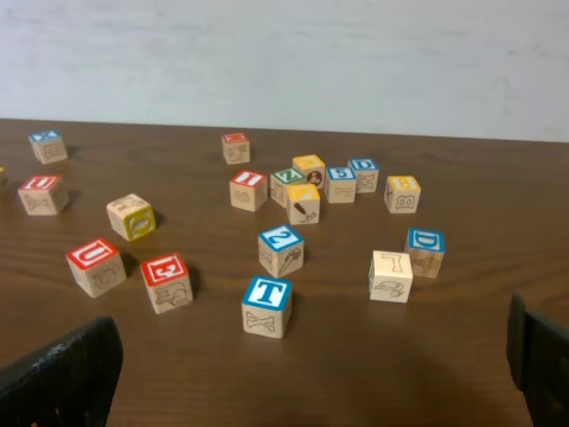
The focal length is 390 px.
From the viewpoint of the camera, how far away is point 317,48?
1.775 feet

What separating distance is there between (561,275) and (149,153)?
0.50 meters

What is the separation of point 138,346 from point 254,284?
92 millimetres

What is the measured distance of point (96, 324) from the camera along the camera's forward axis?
0.290ft

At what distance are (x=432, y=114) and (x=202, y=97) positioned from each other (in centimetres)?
35.6

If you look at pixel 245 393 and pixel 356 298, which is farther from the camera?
pixel 356 298

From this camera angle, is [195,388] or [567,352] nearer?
[567,352]

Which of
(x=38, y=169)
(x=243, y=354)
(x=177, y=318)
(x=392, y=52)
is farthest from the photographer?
(x=392, y=52)

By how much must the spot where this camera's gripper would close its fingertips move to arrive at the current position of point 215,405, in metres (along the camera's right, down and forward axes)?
(-0.050, 0.086, 0.149)

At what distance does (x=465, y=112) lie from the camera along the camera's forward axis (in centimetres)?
58.0

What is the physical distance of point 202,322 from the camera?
0.30m

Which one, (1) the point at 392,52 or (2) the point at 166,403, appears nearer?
(2) the point at 166,403

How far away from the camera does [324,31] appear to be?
0.53m

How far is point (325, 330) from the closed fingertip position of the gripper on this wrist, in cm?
20.5

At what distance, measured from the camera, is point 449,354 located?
0.27 metres

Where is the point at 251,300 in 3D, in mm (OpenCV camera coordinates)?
(-22, 62, 275)

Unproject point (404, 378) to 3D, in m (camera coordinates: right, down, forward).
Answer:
(0.082, 0.113, 0.256)

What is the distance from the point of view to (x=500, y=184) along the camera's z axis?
1.568 feet

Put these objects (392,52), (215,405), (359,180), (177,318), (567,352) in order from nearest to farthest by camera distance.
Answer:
(567,352) < (215,405) < (177,318) < (359,180) < (392,52)

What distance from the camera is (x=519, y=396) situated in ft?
0.80

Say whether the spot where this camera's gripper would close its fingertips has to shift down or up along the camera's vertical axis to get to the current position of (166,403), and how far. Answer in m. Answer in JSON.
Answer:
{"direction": "down", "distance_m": 0.085}

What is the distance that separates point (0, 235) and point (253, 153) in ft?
0.97

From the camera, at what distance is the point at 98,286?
1.033 ft

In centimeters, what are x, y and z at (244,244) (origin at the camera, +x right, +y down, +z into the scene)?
(-3.7, 3.0, 37.3)

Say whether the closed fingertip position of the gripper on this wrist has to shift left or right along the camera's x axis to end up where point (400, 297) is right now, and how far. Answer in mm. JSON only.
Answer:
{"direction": "right", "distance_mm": 88}

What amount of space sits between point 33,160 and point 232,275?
13.65 inches

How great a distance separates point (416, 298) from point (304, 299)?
0.311ft
